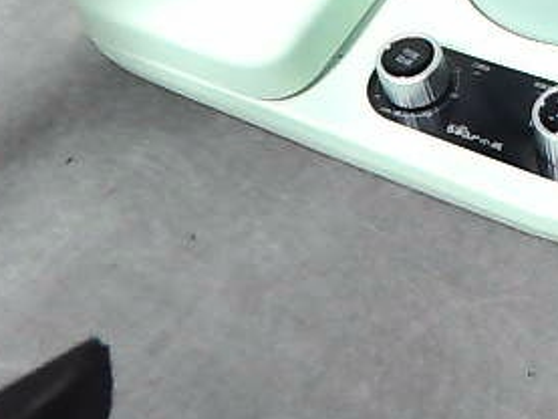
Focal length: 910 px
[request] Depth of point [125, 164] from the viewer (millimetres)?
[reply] 552 mm.
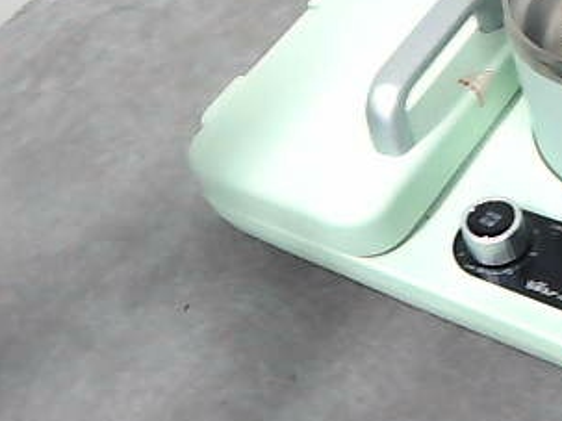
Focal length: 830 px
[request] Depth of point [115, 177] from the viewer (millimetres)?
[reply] 703 mm.
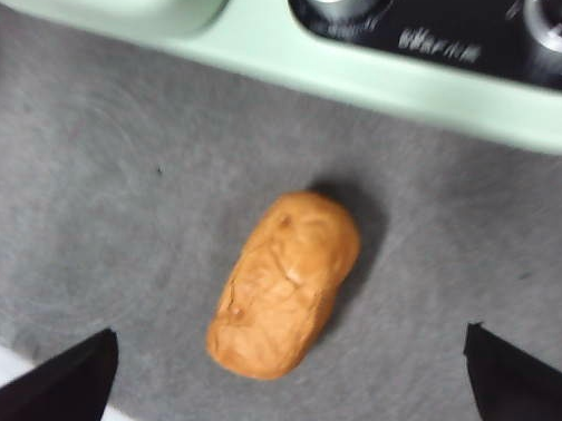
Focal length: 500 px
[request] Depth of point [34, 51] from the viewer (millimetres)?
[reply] 332 mm.
